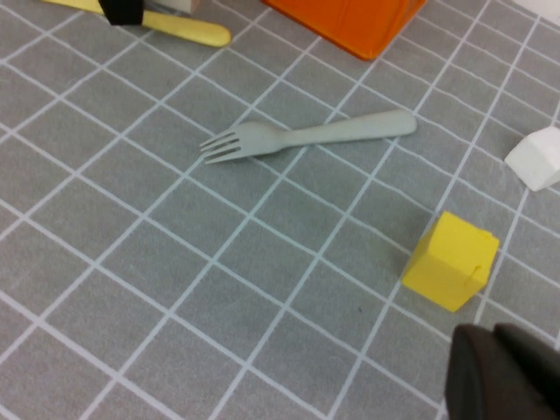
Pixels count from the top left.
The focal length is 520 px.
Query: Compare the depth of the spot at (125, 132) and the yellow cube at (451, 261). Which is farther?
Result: The spot at (125, 132).
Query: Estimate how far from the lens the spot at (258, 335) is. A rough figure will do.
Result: Approx. 277 millimeters.
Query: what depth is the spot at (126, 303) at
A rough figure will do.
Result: Approx. 274 millimeters.
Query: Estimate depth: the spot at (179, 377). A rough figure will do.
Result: Approx. 258 millimeters.
